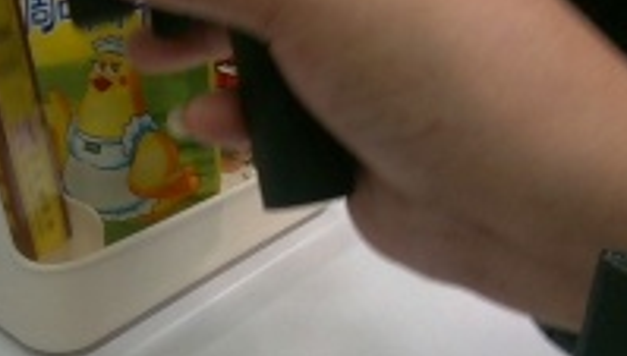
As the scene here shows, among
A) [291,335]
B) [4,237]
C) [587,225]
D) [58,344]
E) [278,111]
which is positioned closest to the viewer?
[587,225]

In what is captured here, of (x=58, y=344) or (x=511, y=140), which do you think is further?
(x=58, y=344)

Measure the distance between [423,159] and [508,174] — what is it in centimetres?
1.5

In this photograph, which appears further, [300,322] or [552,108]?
[300,322]

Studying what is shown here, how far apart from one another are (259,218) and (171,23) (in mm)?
159

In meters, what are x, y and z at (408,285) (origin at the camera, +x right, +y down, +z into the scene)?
(0.045, 0.053, 0.347)

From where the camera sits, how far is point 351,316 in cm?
31.7

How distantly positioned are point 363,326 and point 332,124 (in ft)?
0.607

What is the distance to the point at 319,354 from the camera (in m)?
0.290

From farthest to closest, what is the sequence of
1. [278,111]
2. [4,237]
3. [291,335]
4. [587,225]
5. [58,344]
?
[291,335], [58,344], [4,237], [278,111], [587,225]

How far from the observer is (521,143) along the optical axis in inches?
5.00

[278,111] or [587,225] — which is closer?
[587,225]

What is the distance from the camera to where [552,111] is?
4.97 inches

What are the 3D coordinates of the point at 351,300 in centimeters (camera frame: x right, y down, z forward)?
(1.7, 5.8, 32.8)

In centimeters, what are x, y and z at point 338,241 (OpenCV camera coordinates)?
(1.2, 3.5, 37.7)

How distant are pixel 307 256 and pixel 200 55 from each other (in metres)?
0.178

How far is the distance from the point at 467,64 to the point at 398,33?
0.044 feet

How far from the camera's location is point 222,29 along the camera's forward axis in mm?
197

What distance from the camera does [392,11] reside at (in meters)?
0.132

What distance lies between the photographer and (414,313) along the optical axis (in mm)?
325

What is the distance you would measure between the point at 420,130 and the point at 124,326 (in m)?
0.201

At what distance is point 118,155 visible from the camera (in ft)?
0.934

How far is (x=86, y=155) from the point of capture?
0.936 feet
